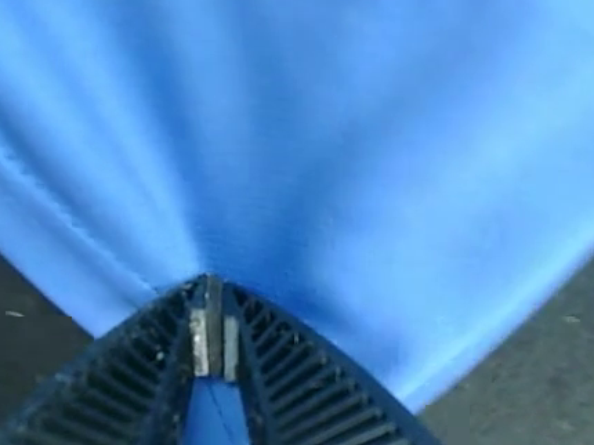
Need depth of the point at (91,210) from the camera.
About 12.7 centimeters from the camera.

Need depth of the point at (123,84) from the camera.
About 12.5 centimeters from the camera.

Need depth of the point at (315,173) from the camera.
About 13.5 centimeters from the camera.

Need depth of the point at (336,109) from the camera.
About 13.2 centimeters from the camera.

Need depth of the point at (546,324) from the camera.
About 14.3 centimeters from the camera.

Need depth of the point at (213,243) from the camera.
About 13.5 centimeters from the camera.

